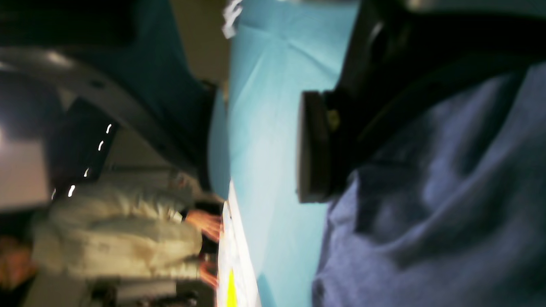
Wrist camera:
| proximity winner the surface at (528, 115) vs the surface at (198, 18) | the surface at (528, 115) |
| proximity winner the surface at (539, 90) vs the surface at (476, 127) | the surface at (539, 90) |
| viewer distance to the surface at (413, 237) | 17 cm |
| the surface at (416, 223) z distance from camera | 17 cm |
